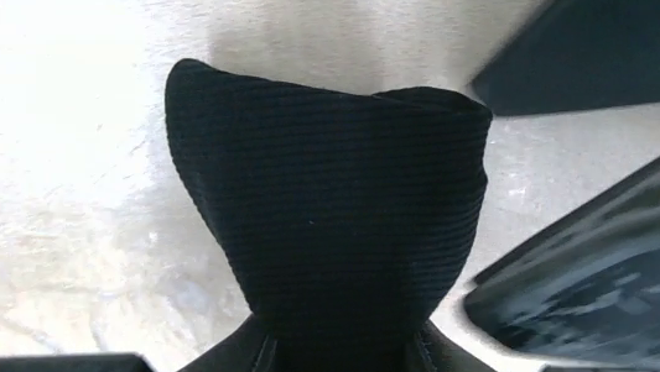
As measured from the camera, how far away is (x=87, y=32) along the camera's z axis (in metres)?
0.133

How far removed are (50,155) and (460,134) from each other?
0.350ft

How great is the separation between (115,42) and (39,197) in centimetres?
4.8

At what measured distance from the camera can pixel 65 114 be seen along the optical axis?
0.140 m

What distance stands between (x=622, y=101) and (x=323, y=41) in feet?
0.258

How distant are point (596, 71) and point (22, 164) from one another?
15.0cm

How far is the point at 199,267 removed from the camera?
0.160 metres

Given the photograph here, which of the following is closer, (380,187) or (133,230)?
(380,187)

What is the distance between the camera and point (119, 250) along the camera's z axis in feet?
0.510

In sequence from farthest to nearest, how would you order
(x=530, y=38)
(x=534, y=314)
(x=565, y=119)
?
(x=565, y=119)
(x=530, y=38)
(x=534, y=314)

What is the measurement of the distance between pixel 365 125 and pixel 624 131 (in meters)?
0.099

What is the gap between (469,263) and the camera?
168 mm

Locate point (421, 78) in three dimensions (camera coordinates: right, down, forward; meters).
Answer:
(0.025, -0.029, 0.144)

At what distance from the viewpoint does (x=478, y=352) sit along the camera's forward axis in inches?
7.02

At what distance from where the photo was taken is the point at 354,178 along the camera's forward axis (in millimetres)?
99

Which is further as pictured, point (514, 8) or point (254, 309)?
point (514, 8)

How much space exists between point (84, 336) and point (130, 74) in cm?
8.2

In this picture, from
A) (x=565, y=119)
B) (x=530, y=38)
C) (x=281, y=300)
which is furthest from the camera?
(x=565, y=119)

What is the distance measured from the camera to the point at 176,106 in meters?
0.110

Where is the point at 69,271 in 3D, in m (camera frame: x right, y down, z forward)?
(-0.074, 0.024, 0.157)

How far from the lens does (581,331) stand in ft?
0.265

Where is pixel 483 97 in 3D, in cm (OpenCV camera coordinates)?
(4.1, -2.4, 14.2)
